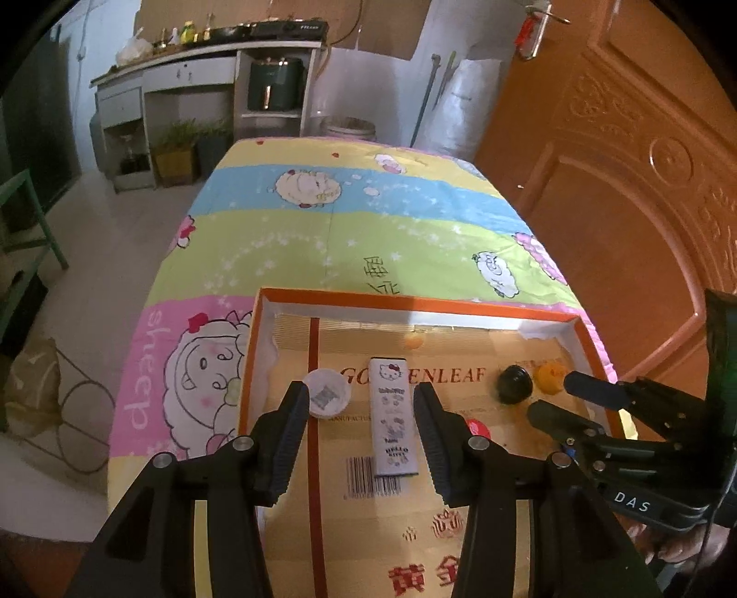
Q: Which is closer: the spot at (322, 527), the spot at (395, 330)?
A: spot at (322, 527)
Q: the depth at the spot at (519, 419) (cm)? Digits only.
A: 18.7
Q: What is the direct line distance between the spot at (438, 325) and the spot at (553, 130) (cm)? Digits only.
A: 53.8
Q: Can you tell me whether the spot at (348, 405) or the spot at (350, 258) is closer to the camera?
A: spot at (348, 405)
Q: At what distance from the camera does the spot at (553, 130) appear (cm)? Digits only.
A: 39.5
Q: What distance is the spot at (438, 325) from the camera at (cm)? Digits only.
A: 22.4
